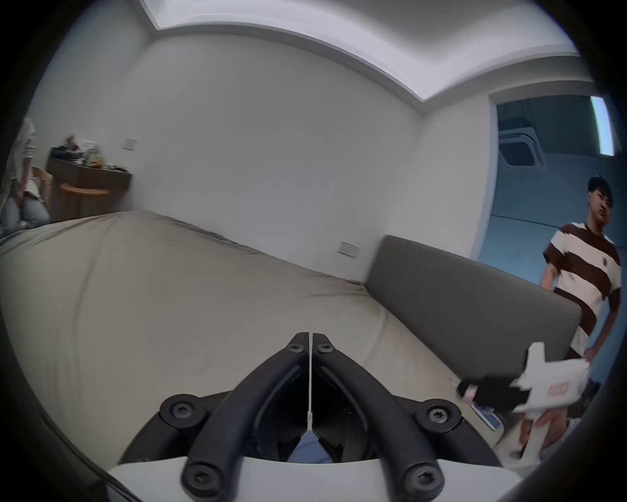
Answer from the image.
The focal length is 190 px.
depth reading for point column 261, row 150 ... 1.21 m
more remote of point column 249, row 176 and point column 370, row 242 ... point column 370, row 242
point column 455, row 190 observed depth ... 0.95 m
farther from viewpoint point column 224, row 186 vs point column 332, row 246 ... point column 332, row 246
